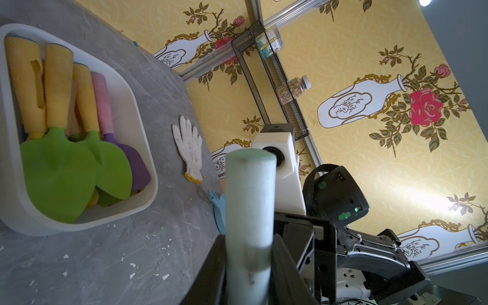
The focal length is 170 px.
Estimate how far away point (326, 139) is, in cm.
68.5
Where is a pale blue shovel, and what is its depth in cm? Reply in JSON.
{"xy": [219, 201], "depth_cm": 57.4}
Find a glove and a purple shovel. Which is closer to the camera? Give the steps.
Glove: pixel (187, 138), depth ≈ 57.6 cm
Purple shovel: pixel (141, 177), depth ≈ 28.5 cm
Compare the depths: 28.5 < 57.6
Answer: purple shovel
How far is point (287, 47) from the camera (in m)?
0.72
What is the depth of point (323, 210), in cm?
20.8
